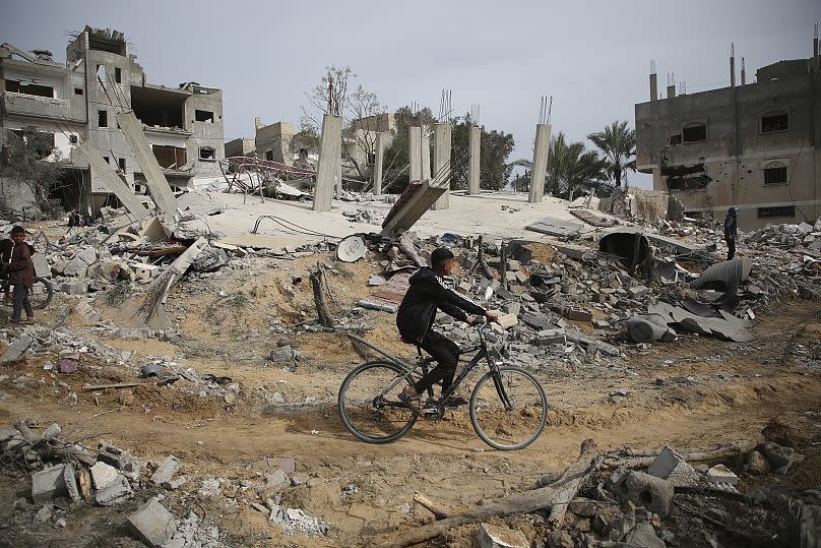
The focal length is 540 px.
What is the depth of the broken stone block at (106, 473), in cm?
360.9
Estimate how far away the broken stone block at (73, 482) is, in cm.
347.7
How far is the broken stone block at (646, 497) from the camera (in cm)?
324.8
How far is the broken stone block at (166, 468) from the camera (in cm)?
384.2
